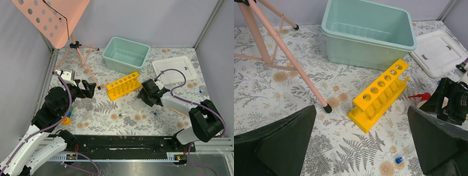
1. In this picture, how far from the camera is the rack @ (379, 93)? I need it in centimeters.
Approx. 41.4 centimetres.
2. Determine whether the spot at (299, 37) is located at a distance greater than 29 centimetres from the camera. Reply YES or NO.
YES.
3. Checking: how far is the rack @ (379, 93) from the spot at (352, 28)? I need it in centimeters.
Approx. 34.2 centimetres.
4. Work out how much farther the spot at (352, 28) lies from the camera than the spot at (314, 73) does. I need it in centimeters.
Approx. 10.6 centimetres.
